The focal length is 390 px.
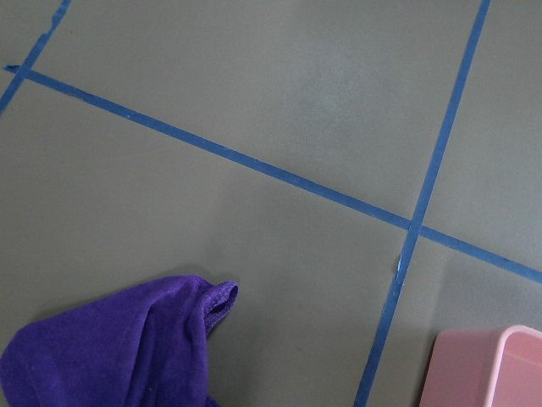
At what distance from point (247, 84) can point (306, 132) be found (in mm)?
76

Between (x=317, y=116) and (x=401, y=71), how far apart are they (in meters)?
0.102

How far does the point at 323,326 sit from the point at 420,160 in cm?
18.1

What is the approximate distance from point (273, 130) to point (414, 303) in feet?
0.668

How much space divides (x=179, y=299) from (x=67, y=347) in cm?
9.5

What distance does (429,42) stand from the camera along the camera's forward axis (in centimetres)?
40.8

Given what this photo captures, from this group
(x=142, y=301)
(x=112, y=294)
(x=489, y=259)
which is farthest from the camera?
(x=489, y=259)

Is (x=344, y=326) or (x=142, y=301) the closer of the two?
(x=142, y=301)

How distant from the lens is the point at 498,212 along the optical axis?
370 millimetres

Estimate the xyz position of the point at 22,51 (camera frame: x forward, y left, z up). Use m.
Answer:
(0.377, 0.242, 0.146)

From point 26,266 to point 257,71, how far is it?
0.275 meters

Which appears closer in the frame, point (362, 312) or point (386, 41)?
point (362, 312)

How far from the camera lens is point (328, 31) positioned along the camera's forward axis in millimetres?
404

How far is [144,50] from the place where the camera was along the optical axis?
1.266ft

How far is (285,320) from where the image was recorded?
0.337 metres

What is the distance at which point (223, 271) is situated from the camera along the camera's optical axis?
1.127 ft

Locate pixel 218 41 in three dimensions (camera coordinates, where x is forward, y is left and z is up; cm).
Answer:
(39.4, 5.4, 16.2)

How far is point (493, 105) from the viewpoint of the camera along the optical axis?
0.396 meters

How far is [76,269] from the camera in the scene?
0.337 metres

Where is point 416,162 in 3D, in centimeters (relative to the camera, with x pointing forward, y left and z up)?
(37.6, -13.9, 3.8)

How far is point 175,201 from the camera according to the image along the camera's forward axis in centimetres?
35.4

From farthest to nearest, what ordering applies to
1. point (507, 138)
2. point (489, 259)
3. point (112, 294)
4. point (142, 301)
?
point (507, 138)
point (489, 259)
point (112, 294)
point (142, 301)

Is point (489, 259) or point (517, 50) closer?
point (489, 259)
